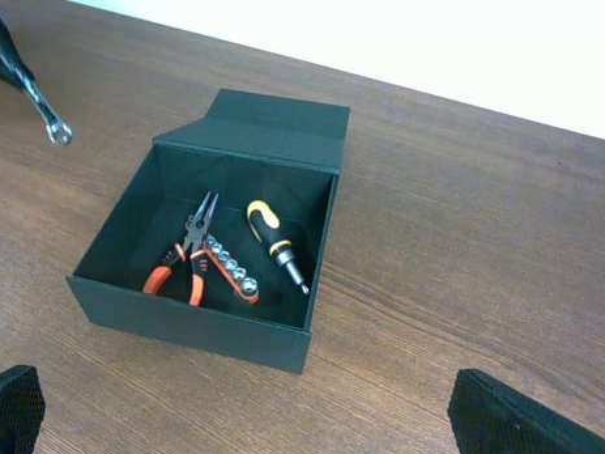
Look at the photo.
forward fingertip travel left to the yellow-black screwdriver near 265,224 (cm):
34
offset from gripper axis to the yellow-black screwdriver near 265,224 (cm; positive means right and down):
[2, 11]
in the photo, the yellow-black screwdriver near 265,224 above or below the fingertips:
above
